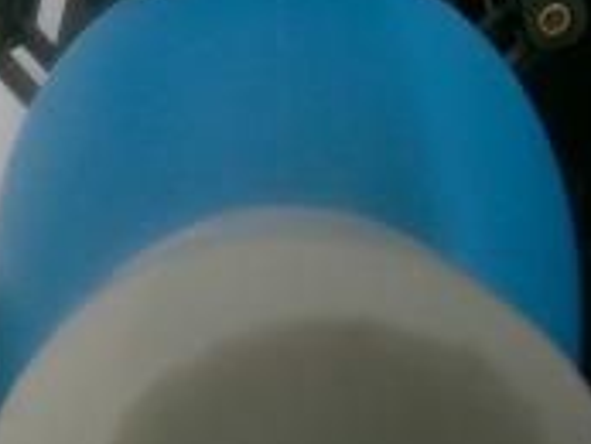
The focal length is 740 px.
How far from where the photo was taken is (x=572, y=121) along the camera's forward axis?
19.35 inches

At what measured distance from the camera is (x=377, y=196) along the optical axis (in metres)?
0.070

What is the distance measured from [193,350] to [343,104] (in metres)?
0.033

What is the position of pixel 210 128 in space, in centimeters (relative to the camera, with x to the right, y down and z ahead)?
(-0.9, -0.9, 7.2)

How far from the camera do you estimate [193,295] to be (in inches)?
2.05

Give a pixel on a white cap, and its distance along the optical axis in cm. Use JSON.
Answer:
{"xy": [312, 442], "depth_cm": 5.2}

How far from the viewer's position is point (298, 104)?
0.073 m

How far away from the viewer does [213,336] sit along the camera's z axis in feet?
0.168

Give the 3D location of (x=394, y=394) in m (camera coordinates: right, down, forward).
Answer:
(0.007, 0.012, 0.053)

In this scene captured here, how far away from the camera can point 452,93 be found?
0.078m

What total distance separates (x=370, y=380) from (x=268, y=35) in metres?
0.039

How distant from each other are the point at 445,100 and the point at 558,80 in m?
0.436

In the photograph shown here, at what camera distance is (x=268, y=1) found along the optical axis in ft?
0.255

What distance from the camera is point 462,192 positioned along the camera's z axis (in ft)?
0.246
